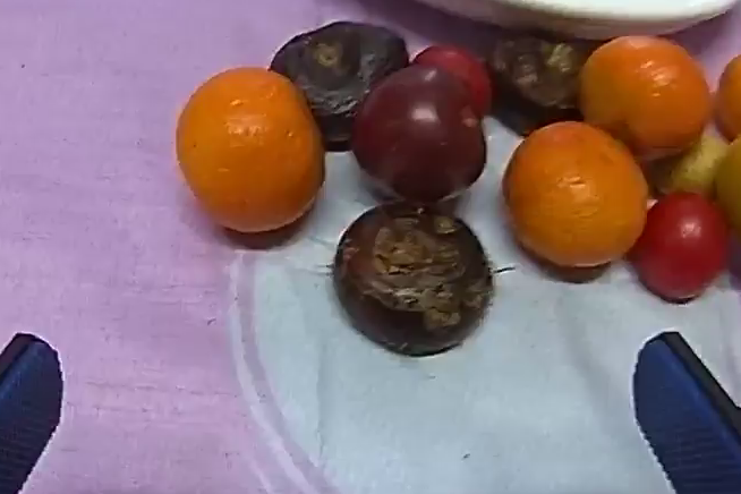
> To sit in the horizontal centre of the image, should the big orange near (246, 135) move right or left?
Right.
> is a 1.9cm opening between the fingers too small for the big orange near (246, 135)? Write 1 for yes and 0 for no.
1
